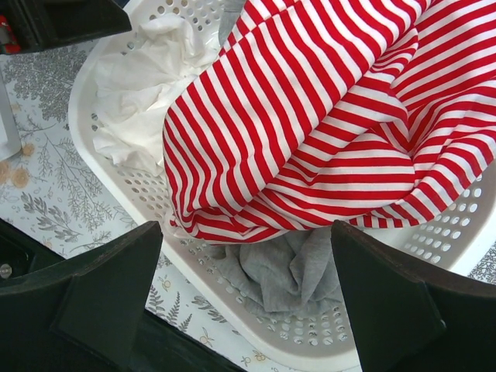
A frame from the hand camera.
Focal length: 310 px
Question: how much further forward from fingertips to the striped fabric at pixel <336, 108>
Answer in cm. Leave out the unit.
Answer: 5.3

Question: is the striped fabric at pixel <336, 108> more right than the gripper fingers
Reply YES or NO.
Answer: YES

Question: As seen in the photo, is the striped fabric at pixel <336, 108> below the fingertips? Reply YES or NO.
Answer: NO

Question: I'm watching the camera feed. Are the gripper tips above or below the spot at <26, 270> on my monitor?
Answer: above

